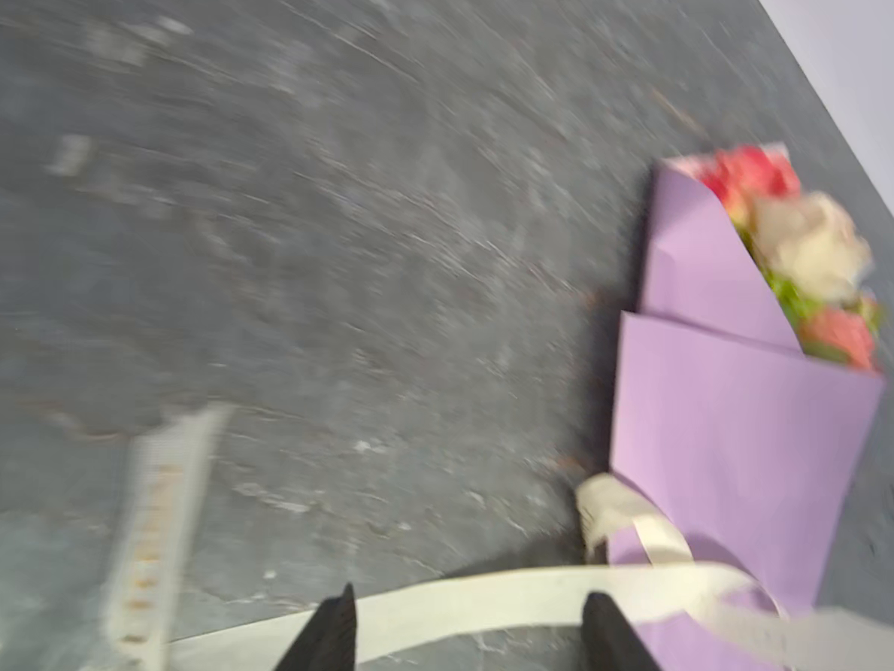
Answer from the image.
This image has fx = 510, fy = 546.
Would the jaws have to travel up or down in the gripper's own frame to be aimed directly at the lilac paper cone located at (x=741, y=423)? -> down
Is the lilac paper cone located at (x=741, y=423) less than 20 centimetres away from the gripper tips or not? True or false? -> false
